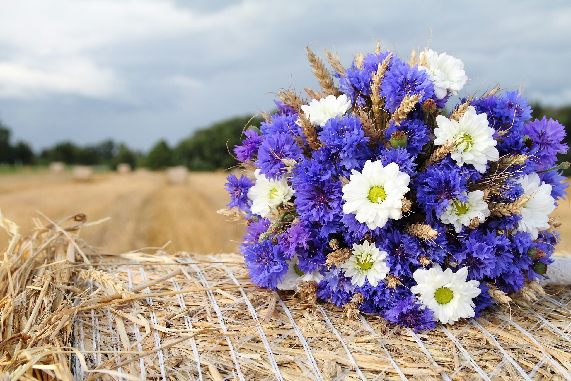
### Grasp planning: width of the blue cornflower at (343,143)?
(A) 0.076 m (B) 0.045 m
(B) 0.045 m

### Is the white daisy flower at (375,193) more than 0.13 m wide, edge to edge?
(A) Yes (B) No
(B) No

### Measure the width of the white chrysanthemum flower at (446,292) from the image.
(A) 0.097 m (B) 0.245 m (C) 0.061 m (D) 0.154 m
(C) 0.061 m

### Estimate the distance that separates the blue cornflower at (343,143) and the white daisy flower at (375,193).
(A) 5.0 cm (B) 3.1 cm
(A) 5.0 cm

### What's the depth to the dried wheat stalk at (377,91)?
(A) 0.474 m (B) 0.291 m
(A) 0.474 m

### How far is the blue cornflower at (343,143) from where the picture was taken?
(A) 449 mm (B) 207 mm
(A) 449 mm

